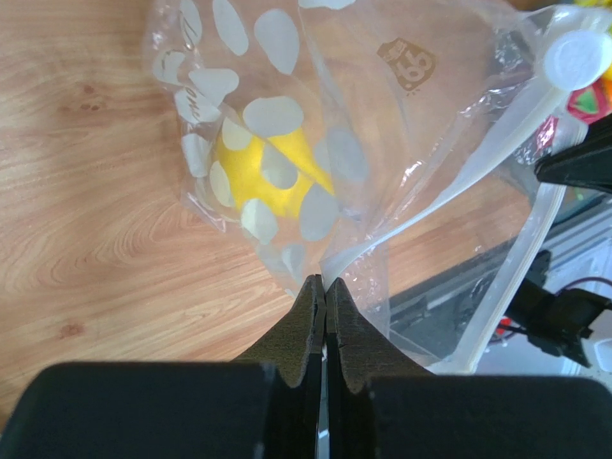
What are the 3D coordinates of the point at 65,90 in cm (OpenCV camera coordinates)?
(-14.7, -8.5, 26.1)

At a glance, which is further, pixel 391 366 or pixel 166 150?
pixel 166 150

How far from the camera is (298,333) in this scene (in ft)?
0.300

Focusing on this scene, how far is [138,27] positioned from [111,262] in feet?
0.541

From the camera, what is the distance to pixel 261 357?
78 millimetres

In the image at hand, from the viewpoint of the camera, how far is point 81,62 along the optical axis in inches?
10.19

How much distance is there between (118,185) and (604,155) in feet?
0.959

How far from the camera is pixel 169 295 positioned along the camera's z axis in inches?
13.74

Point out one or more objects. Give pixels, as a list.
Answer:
- whitish zipper (498, 129)

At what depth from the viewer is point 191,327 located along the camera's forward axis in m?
0.372

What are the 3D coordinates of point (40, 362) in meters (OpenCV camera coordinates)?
(-0.200, 0.100, 0.319)

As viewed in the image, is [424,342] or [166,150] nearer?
[166,150]

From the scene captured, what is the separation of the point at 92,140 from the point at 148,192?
5.0 centimetres

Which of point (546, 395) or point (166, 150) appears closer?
point (546, 395)

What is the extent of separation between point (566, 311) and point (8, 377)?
569 millimetres

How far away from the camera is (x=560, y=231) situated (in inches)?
24.59

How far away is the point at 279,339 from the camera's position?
0.289 ft

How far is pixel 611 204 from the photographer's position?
675 millimetres
